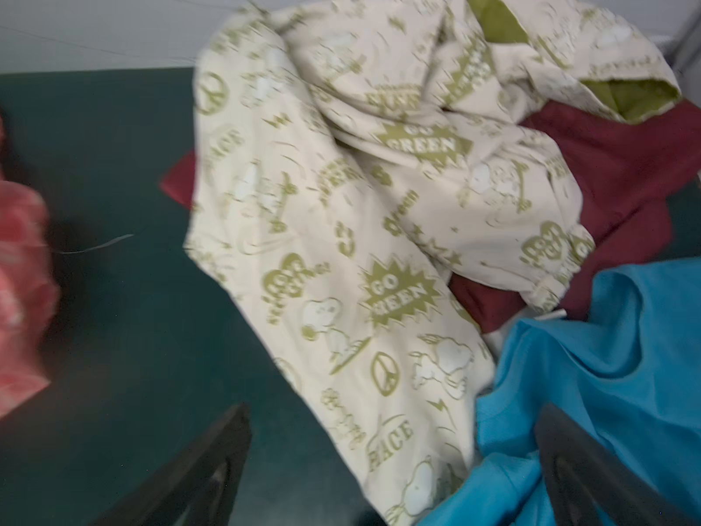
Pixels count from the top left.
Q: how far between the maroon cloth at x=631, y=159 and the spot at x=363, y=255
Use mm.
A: The distance is about 283 millimeters.
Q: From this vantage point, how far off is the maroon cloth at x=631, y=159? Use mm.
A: Roughly 257 millimeters from the viewpoint.
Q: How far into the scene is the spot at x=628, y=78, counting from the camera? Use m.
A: Looks like 0.225 meters.
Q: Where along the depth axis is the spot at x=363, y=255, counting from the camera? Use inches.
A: Maybe 8.6 inches.
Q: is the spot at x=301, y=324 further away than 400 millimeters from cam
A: nope
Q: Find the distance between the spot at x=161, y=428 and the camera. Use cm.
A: 28.8 centimeters.
